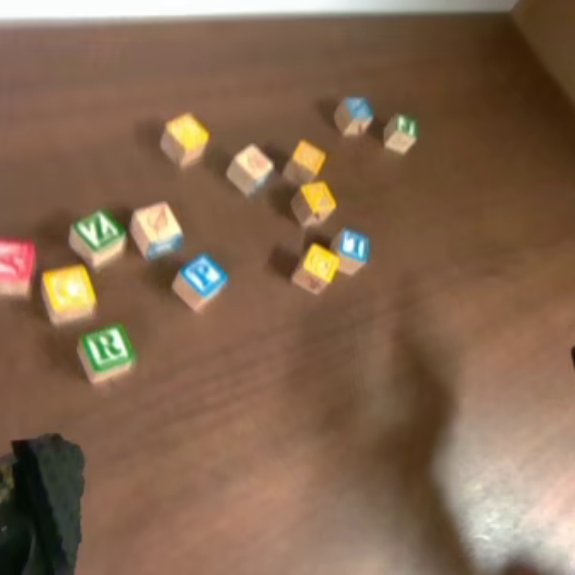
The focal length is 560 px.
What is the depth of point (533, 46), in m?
1.06
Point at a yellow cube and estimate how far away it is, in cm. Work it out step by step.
Location: (67, 284)
Endpoints: (62, 269), (74, 317)
Size in the image = sqrt((74 - 62)^2 + (317 - 269)^2) = 49 px
Real size: about 3.8 cm
Depth = focal length * real size / size in the image = 560 * 3.8 / 49 = 43.4 cm
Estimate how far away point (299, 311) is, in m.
0.54
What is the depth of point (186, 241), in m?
0.52
